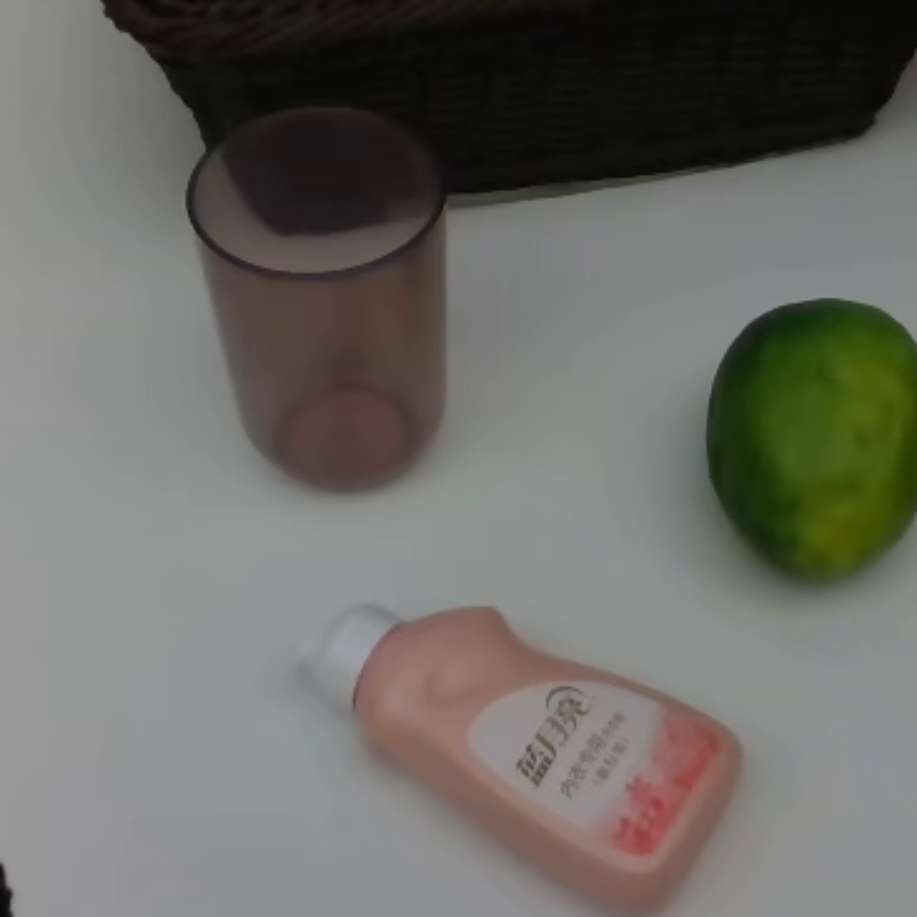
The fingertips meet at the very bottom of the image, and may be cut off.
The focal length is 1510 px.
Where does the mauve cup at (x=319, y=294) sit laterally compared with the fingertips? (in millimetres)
Left by 39 millimetres.
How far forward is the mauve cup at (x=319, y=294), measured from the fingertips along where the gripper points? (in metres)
0.279 metres.
